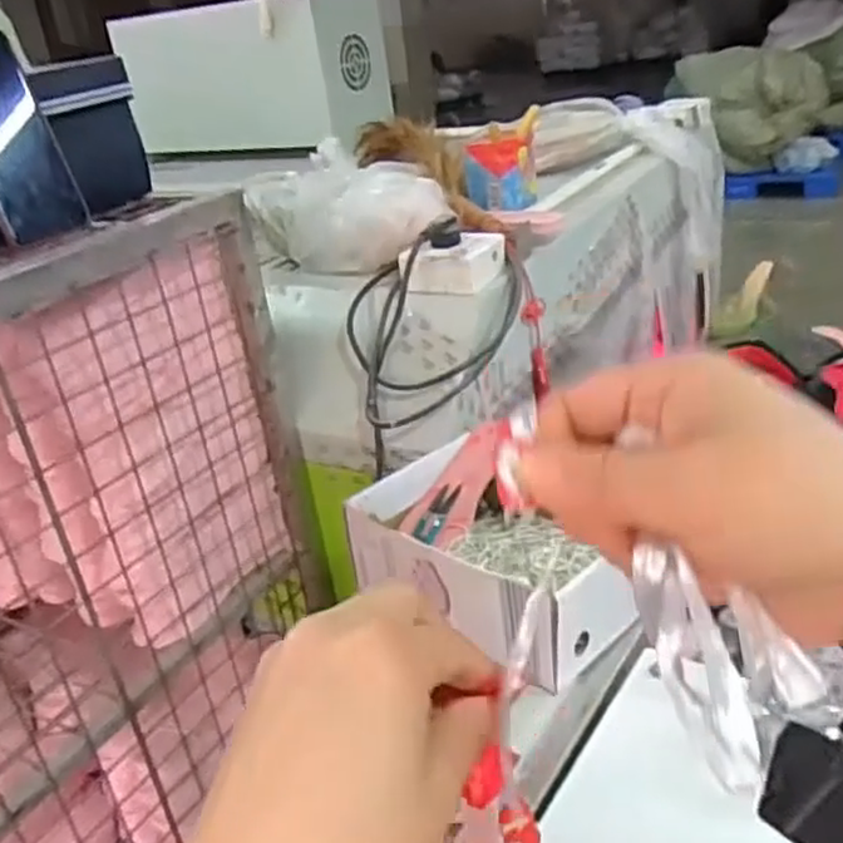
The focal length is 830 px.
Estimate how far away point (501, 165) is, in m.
1.07
